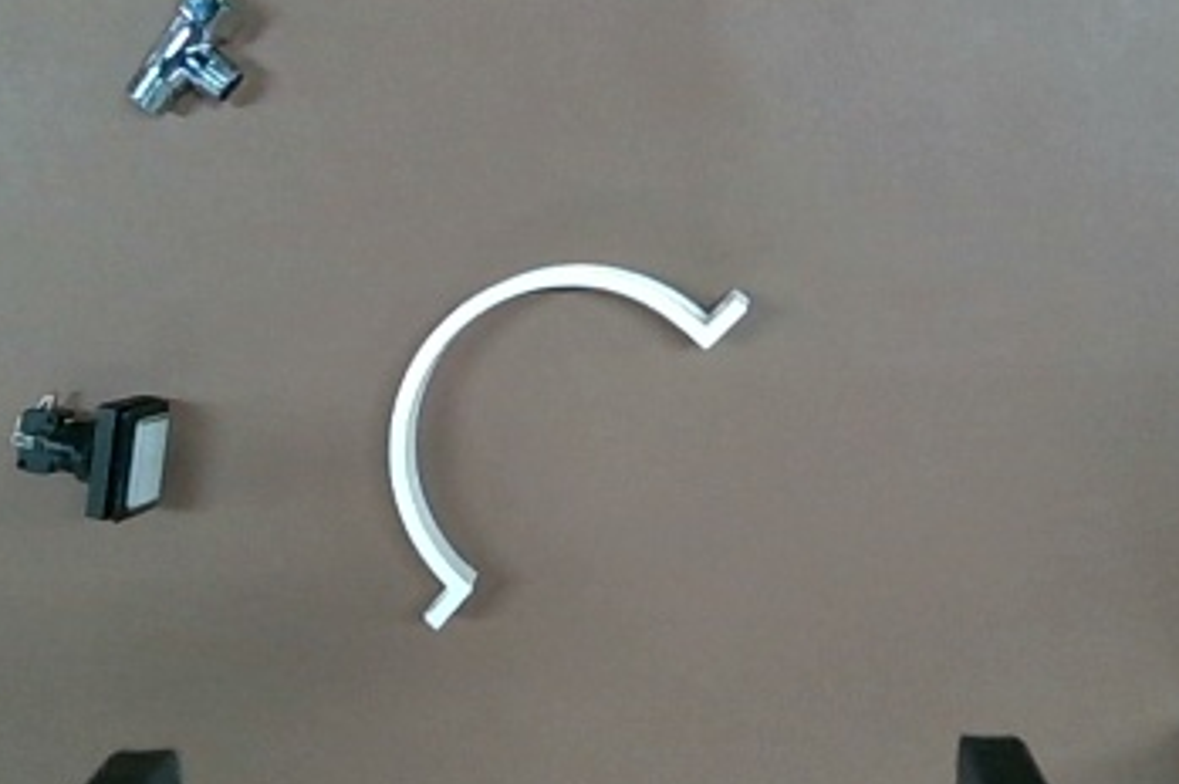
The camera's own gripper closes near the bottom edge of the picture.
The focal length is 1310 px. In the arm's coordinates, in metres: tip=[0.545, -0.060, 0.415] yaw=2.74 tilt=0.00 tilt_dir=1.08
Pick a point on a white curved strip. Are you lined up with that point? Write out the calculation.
White curved strip: pixel (606, 278)
Where the gripper would land: (637, 328)
Gap right in the image ≈ -0.013 m
Gap up in the image ≈ 0.024 m
Image right, in the arm's axes = (cos(yaw), sin(yaw)) = (cos(2.74), sin(2.74)) = (-0.920, 0.391)
Image up, in the arm's axes = (-sin(yaw), cos(yaw)) = (-0.391, -0.920)
Move = gap right · image right + gap up · image up = -0.013 · (-0.920, 0.391) + 0.024 · (-0.391, -0.920) = (0.003, -0.027) m
Goal = tip + move = (0.545, -0.060) + (0.003, -0.027) = (0.548, -0.087) m
Distance to move = √(0.003² + (-0.027)²) = 0.027 m
Lined up (within 0.02 m)? 0.027 ≥ 0.02, so no
